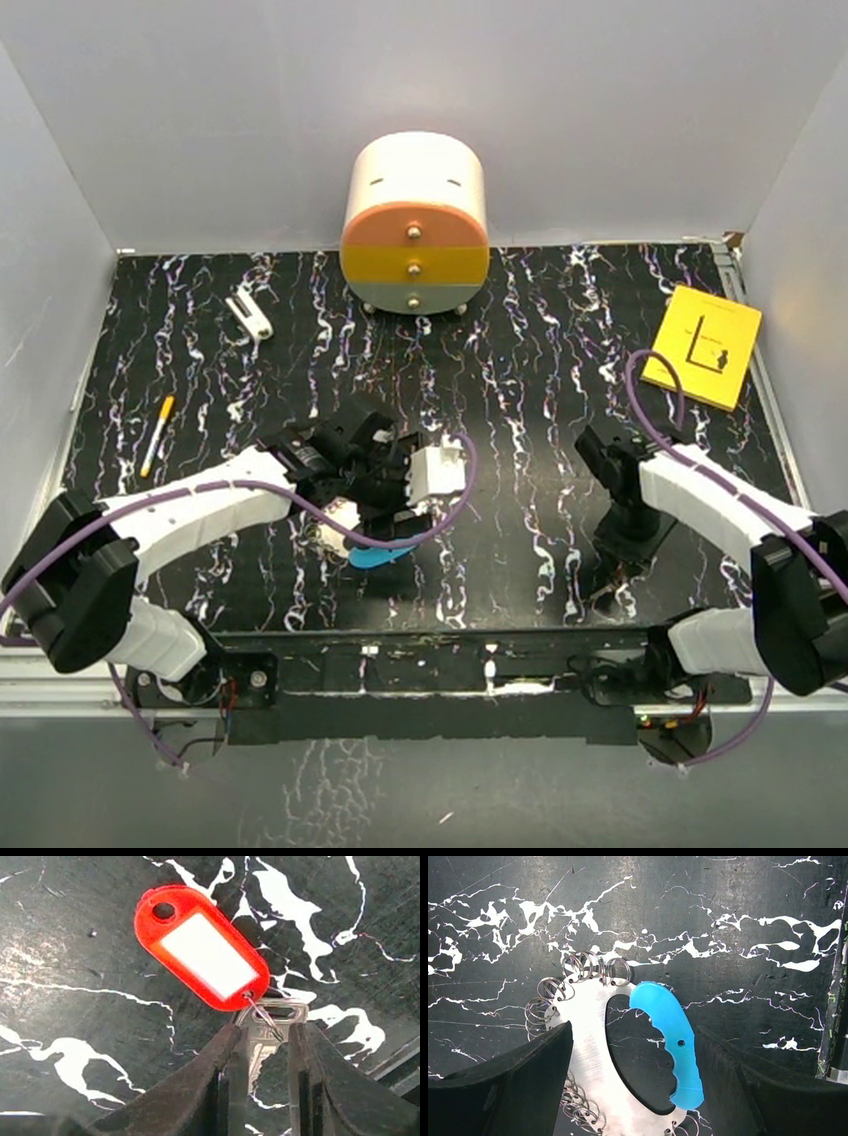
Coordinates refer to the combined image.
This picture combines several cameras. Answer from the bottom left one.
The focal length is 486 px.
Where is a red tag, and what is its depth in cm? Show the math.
Position in the image: (201, 948)
Edges: (174, 974), (227, 920)
Apparent span = sqrt((227 - 174)^2 + (974 - 920)^2) = 76 px
Real span: about 2.3 cm
Depth = focal length * real span / apparent span = 486 * 2.3 / 76 = 14.7 cm
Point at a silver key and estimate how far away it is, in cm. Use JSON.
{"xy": [276, 1024], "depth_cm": 16.5}
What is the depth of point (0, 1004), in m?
0.14
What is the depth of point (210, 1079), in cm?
9.6
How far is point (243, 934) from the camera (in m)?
0.14
